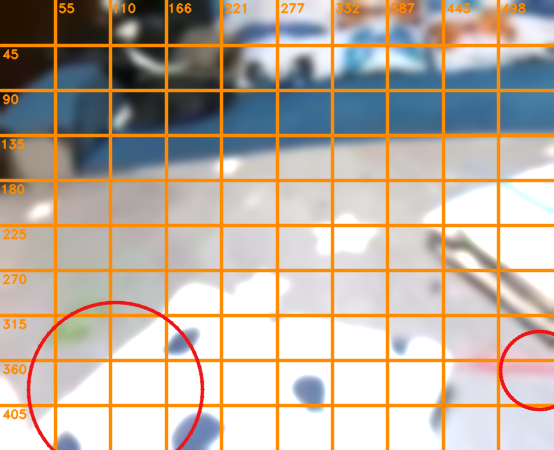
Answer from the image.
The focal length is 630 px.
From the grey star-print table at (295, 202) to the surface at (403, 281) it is 96 millimetres.
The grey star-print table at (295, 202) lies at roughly 330 millimetres from the camera.
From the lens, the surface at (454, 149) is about 345 millimetres away.
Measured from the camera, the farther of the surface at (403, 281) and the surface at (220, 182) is the surface at (220, 182).
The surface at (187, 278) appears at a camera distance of 292 millimetres.
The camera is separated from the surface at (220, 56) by 1545 millimetres.
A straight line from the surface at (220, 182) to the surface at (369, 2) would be 1373 millimetres long.
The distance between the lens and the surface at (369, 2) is 1597 millimetres.
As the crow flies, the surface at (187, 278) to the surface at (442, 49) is 1362 millimetres.
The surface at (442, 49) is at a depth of 1492 millimetres.
